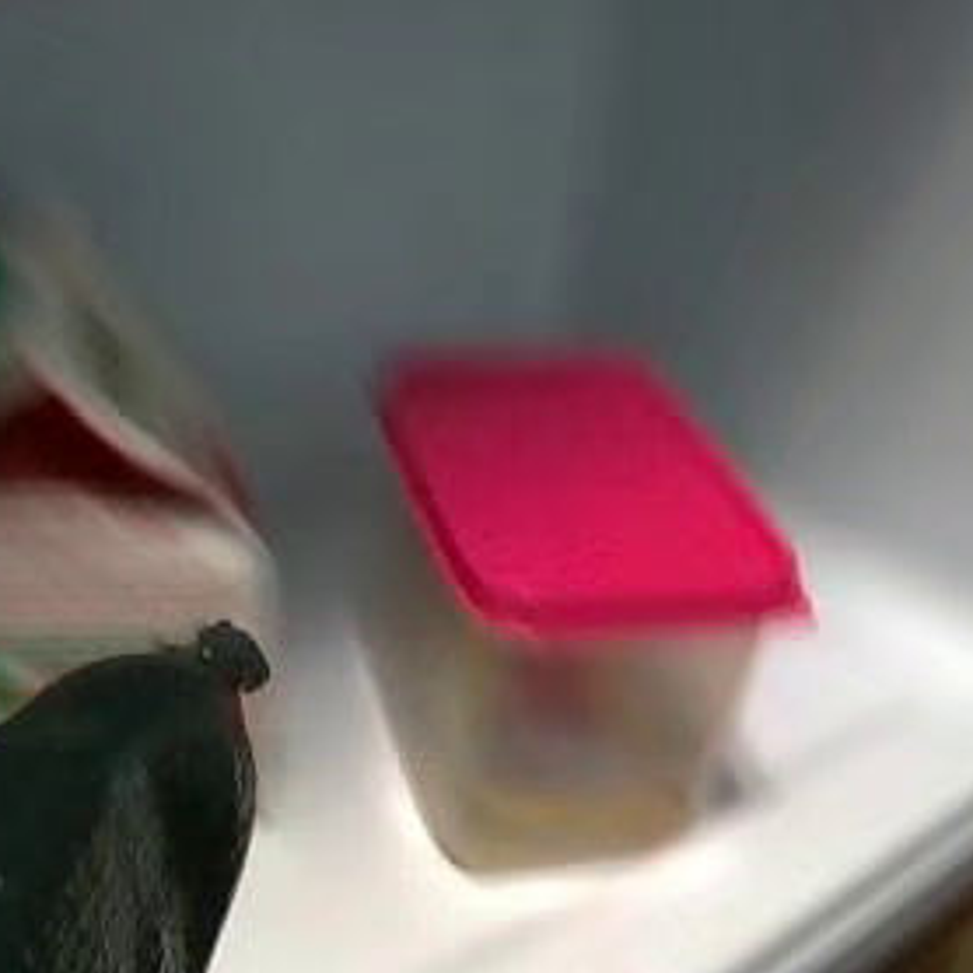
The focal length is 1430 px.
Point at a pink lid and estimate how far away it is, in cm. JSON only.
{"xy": [579, 505], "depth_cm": 25.8}
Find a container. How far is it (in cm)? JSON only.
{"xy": [586, 575], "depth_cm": 24.0}
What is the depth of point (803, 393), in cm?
37.5
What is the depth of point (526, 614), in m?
0.23
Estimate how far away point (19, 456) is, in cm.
21.3
